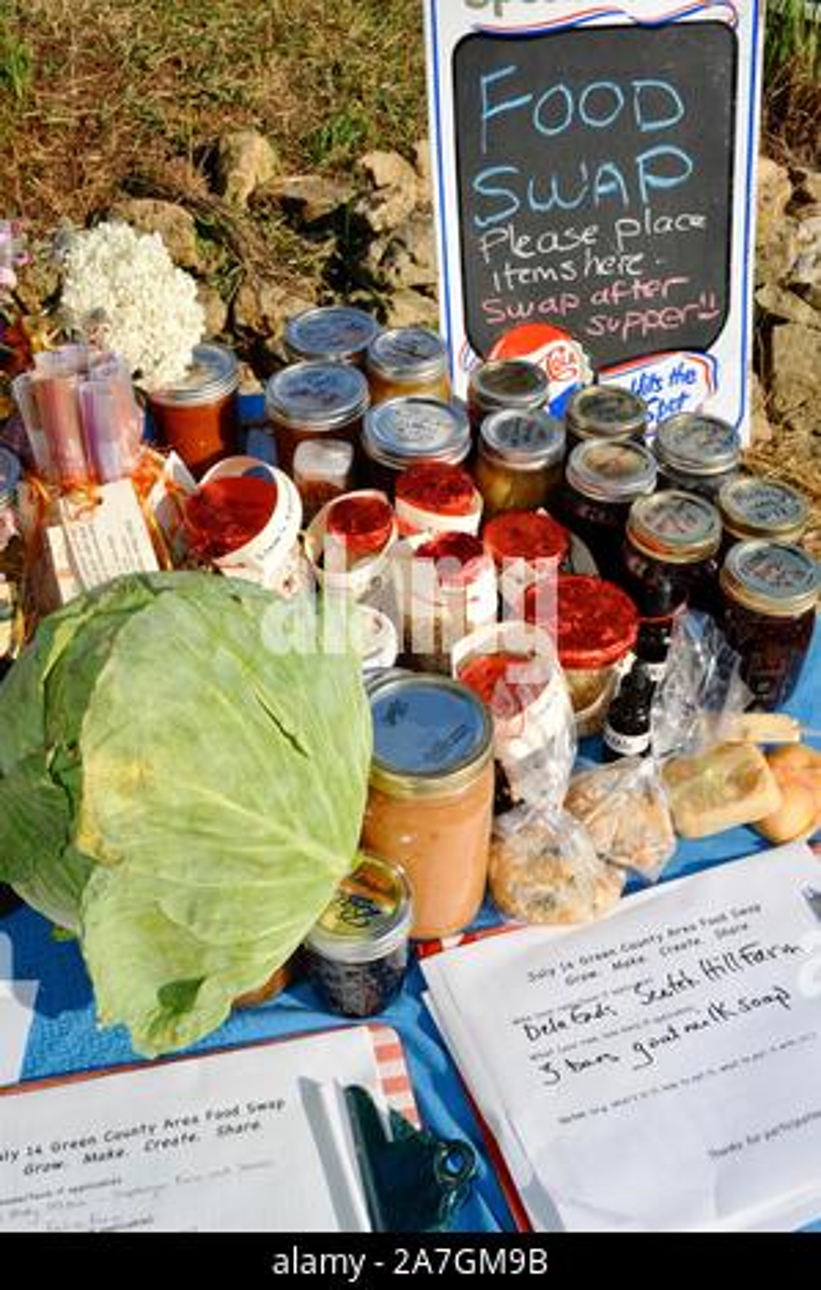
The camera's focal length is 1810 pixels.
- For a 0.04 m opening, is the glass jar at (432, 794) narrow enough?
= No.
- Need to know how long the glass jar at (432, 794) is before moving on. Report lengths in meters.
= 0.17
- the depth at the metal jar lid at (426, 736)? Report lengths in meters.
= 1.18
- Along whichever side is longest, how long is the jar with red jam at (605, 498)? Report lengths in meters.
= 0.10
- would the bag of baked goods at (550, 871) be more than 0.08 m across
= Yes.
